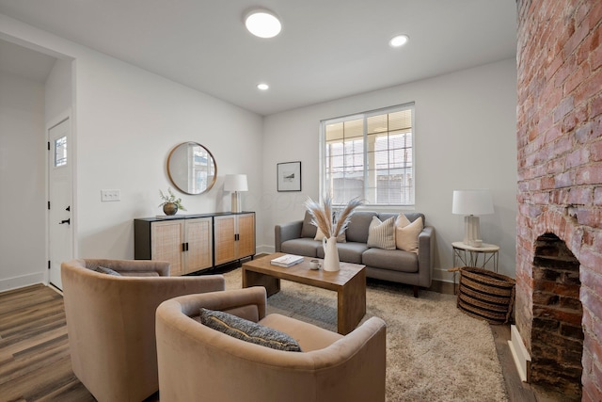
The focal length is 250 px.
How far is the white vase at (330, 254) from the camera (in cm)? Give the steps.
Opposite edges: (331, 237), (331, 272)
Physical size ≈ 31.2 cm
Apparent size = 272 - 237 = 35 px
Distance = focal length · physical size / apparent size = 250 · 31.2 / 35 = 222.9 cm
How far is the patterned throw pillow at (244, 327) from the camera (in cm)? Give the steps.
Opposite edges: (198, 314), (301, 349)
Physical size ≈ 35.5 cm
Apparent size = √((301 - 198)² + (349 - 314)²) = 109 px
Distance = focal length · physical size / apparent size = 250 · 35.5 / 109 = 81.4 cm
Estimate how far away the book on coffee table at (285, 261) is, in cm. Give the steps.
Opposite edges: (270, 261), (303, 260)
Physical size ≈ 31.8 cm
Apparent size = √((303 - 270)² + (261 - 260)²) = 33 px
Distance = focal length · physical size / apparent size = 250 · 31.8 / 33 = 240.9 cm
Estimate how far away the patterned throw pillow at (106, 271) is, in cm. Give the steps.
Opposite edges: (94, 269), (121, 275)
Physical size ≈ 15.9 cm
Apparent size = √((121 - 94)² + (275 - 269)²) = 28 px
Distance = focal length · physical size / apparent size = 250 · 15.9 / 28 = 142.0 cm
